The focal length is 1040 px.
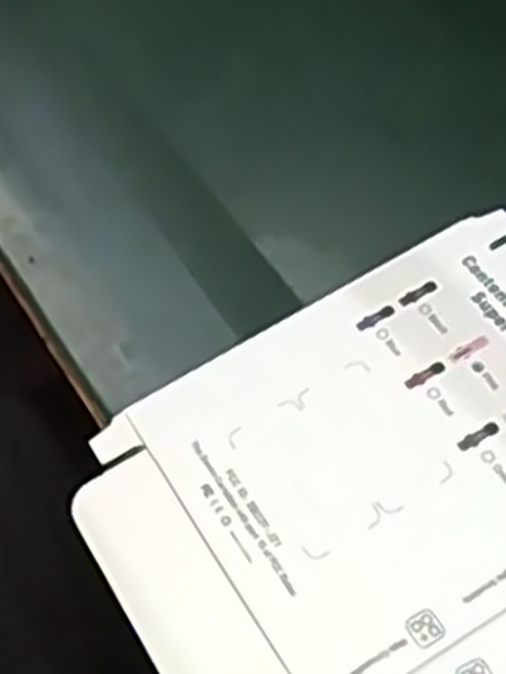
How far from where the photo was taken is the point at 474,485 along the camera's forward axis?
1.027 feet

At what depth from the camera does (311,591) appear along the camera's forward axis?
0.982ft

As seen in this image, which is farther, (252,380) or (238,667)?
(252,380)

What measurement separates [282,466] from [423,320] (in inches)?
2.78

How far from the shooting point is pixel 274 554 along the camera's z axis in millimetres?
306

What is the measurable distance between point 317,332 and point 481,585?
98 millimetres

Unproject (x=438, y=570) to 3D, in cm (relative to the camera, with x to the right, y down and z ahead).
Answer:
(5.3, 6.7, 29.9)

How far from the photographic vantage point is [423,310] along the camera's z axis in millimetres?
349

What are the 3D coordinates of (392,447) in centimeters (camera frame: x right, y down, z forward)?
(4.3, 3.4, 32.1)

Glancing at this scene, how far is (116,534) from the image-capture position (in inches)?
12.45

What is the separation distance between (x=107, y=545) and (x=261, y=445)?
0.056 m

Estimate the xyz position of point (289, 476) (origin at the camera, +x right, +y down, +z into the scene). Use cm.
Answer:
(1.1, 4.3, 31.9)

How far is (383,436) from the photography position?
0.323 meters

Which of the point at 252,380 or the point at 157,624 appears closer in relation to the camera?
the point at 157,624

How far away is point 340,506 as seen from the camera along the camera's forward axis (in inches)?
12.28

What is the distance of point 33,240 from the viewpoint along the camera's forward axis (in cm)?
44.5

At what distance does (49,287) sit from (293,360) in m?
0.137

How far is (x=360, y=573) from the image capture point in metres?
0.301

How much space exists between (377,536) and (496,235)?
120 millimetres
